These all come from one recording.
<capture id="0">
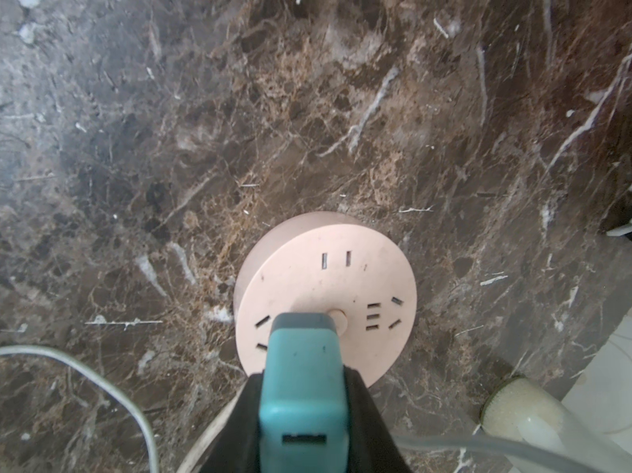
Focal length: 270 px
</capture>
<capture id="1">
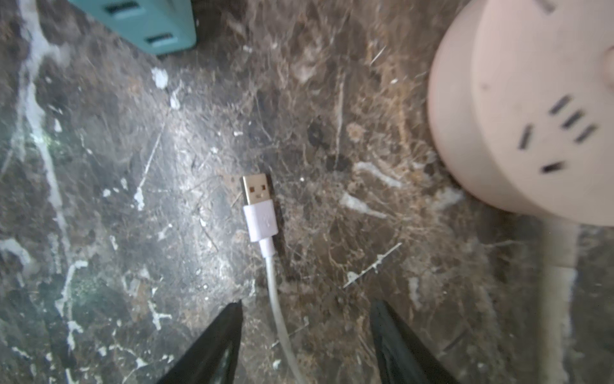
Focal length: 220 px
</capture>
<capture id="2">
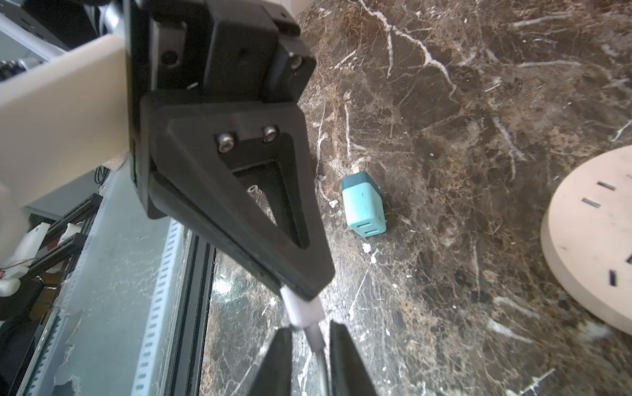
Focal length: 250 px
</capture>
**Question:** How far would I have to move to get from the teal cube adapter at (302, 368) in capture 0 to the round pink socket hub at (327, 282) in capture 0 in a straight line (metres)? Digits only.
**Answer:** 0.054

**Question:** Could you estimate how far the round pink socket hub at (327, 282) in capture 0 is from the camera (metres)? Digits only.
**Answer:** 0.132

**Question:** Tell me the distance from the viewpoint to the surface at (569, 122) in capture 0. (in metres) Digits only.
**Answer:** 0.193

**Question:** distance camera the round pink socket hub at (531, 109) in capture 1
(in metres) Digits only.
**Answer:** 0.072

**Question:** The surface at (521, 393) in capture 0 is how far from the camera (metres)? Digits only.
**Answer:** 0.240

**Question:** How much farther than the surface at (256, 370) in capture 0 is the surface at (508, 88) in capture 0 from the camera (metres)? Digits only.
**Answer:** 0.038

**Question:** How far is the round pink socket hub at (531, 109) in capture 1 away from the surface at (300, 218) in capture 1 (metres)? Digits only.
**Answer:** 0.094

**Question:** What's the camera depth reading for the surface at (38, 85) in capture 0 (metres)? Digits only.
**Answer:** 0.101

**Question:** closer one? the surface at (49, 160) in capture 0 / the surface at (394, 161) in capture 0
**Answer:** surface at (49, 160) in capture 0

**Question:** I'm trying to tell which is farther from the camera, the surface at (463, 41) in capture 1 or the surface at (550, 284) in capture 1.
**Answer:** surface at (550, 284) in capture 1

